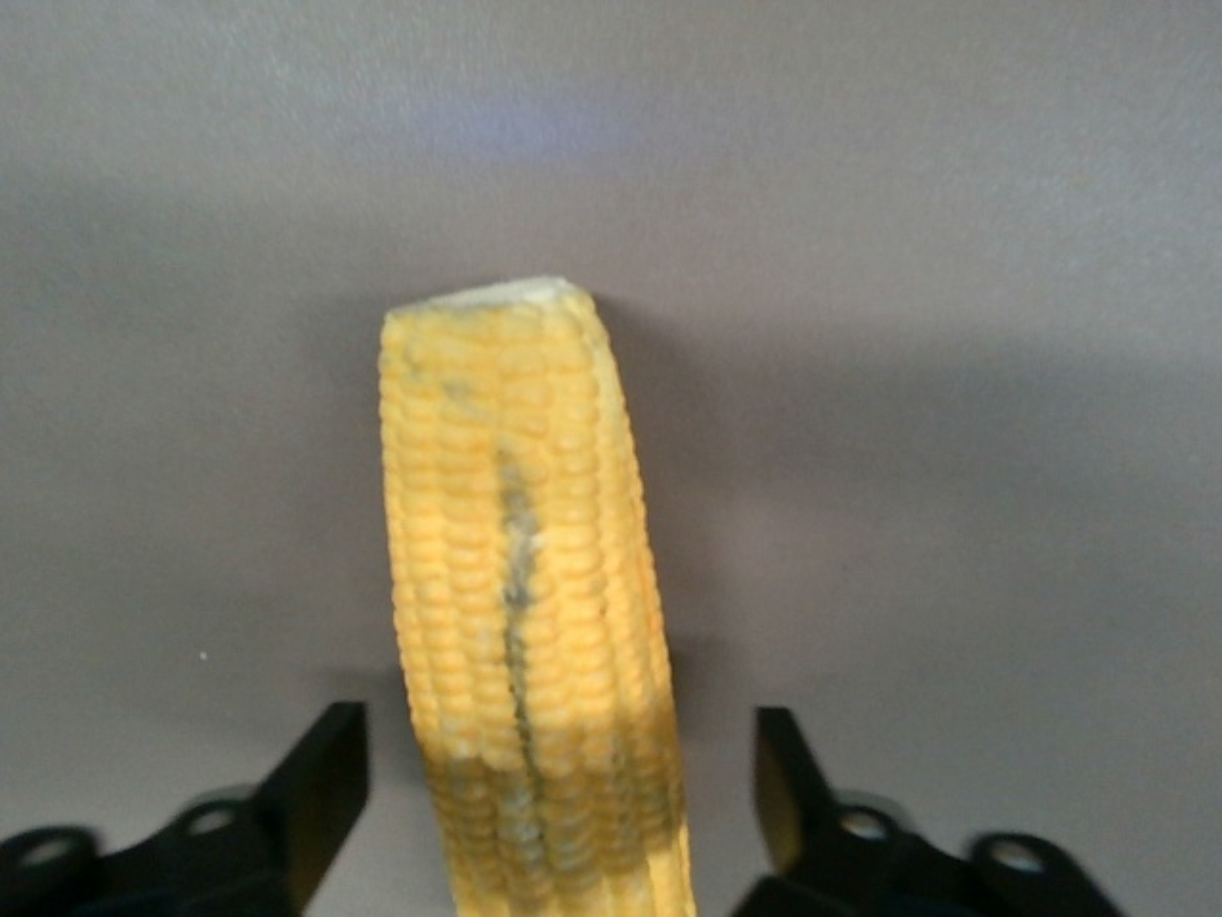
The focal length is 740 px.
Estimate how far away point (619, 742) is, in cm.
12.0
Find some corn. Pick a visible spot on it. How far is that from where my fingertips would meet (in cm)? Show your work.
Where the fingertips would meet: at (567, 730), depth ~ 16.4 cm
Corn: at (527, 610), depth ~ 11.2 cm
Ahead = object depth - fingertip depth = 11.2 - 16.4 = -5.2 cm
Right of the fingertips ~ -0.2 cm
Down from the fingertips ~ -3.7 cm
Distance = sqrt(ahead**2 + right**2 + down**2) = sqrt((-5.2)**2 + (-0.2)**2 + (-3.7)**2) = 6.4 cm
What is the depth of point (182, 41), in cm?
12.7
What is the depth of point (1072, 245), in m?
0.14
